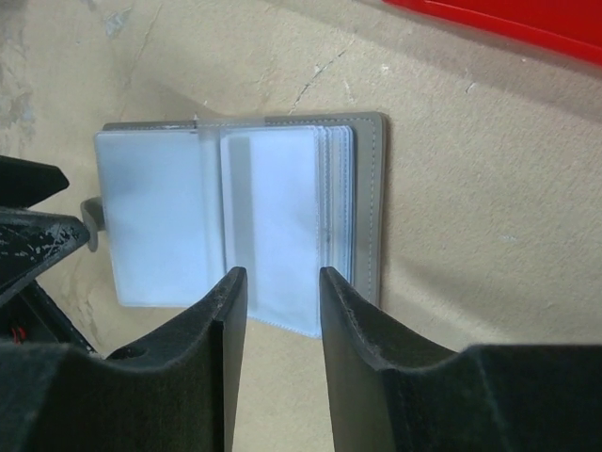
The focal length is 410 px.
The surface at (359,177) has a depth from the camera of 170 mm.
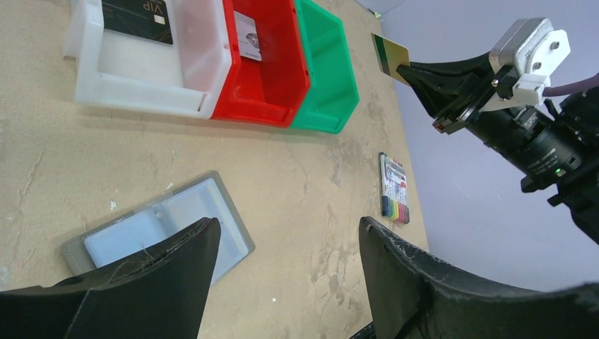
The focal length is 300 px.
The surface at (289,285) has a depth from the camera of 394 mm.
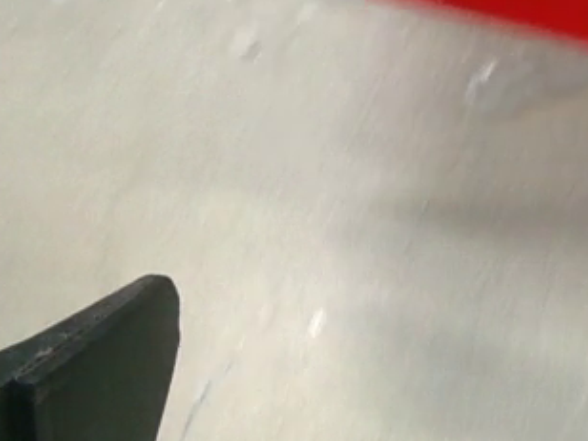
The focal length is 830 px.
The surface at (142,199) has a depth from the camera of 218 mm.
